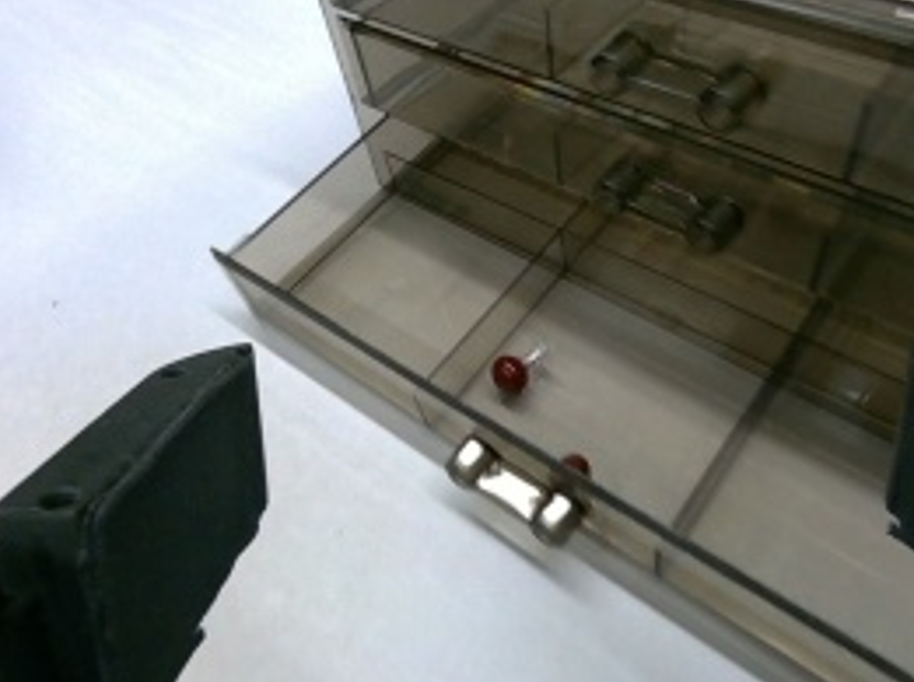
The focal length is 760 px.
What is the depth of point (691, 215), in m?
0.17
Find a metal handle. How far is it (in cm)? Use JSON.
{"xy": [551, 512], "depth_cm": 17.1}
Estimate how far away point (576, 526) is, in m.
0.17
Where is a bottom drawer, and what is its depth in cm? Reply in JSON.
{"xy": [432, 267], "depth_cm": 24.7}
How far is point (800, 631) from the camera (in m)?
0.14
